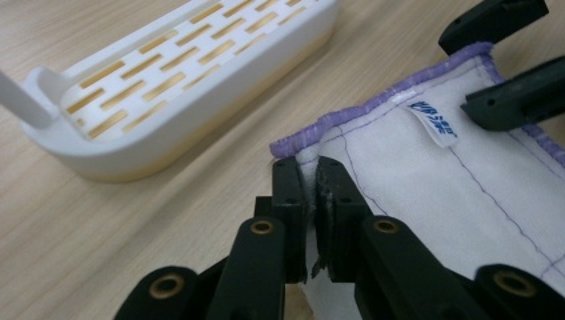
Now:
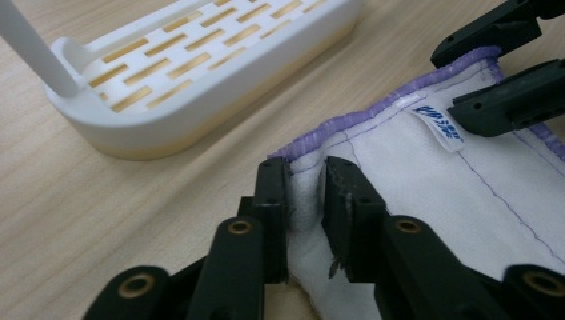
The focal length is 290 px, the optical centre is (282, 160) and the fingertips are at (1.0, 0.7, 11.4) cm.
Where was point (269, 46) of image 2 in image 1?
[245, 60]
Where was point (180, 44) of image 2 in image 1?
[156, 65]
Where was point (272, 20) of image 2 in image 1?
[247, 35]
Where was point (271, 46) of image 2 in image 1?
[246, 60]
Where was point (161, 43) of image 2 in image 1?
[138, 65]
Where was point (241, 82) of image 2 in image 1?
[214, 101]
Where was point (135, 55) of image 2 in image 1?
[111, 78]
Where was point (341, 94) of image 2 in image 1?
[319, 104]
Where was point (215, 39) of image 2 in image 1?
[190, 58]
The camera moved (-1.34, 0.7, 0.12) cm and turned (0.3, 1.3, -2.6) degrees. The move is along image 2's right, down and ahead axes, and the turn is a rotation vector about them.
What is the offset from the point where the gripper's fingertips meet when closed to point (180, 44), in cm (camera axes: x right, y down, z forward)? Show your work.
Match in image 1: (156, 65)
Lens distortion: small
With the camera's turn undone = (156, 65) rotated by (-0.3, -1.3, 2.6) degrees = (153, 60)
Parallax in x = 153 − 180 = -27 px
Pixels from centre = 153 − 282 = -129 px
Depth = (focal length × move right − pixels from centre × move ahead) / parallax = (290 × (-1.34) − (-129) × 0.12) / (-27) = (-388.6 − (-15.48)) / (-27) = -373.12 / (-27) = 13.8 cm
Right of the camera = (x − centre x) × depth / focal length = (180 − 282) × 13.8 / 290 = -4.9 cm
Down from the camera = (y − centre y) × depth / focal length = (44 − 160) × 13.8 / 290 = -5.5 cm
From the fingertips = (right, down, depth) − fingertips = (-4.9, -5.5, 13.8) − (1.0, 0.7, 11.4) = (-5.9, -6.2, 2.4) cm
Between the fingers? no
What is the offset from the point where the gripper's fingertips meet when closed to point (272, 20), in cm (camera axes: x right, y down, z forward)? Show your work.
Match in image 1: (247, 35)
Lens distortion: small
With the camera's turn undone = (247, 35) rotated by (-0.3, -1.3, 2.6) degrees = (246, 35)
Parallax in x = 246 − 272 = -26 px
Pixels from centre = 246 − 282 = -36 px
Depth = (focal length × move right − pixels from centre × move ahead) / parallax = (290 × (-1.34) − (-36) × 0.12) / (-26) = (-388.6 − (-4.32)) / (-26) = -384.28 / (-26) = 14.8 cm
Right of the camera = (x − centre x) × depth / focal length = (272 − 282) × 14.8 / 290 = -0.5 cm
Down from the camera = (y − centre y) × depth / focal length = (20 − 160) × 14.8 / 290 = -7.1 cm
From the fingertips = (right, down, depth) − fingertips = (-0.5, -7.1, 14.8) − (1.0, 0.7, 11.4) = (-1.5, -7.8, 3.4) cm
Between the fingers? no
